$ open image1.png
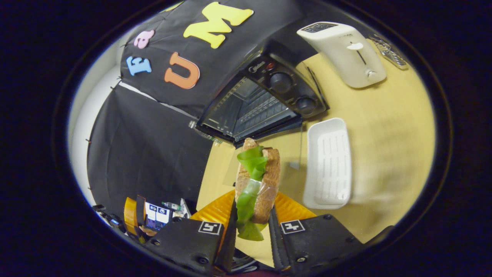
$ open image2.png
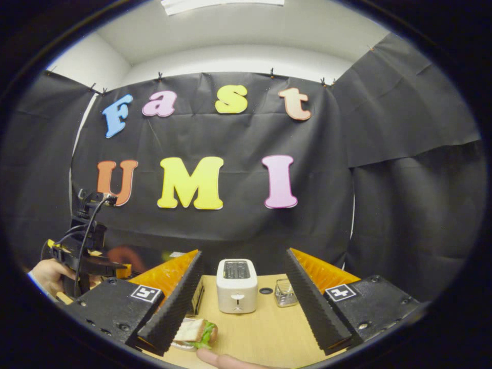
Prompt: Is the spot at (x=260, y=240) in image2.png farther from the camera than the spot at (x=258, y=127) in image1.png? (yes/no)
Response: Yes.

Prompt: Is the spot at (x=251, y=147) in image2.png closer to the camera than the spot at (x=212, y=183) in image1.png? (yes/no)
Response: No.

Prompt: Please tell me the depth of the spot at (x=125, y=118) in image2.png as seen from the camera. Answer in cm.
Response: 78.6 cm.

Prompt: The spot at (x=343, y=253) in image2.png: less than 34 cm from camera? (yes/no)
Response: No.

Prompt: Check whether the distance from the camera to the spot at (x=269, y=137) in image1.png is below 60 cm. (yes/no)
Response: Yes.

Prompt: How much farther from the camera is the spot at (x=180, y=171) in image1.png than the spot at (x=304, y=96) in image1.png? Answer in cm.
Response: 85.8 cm.

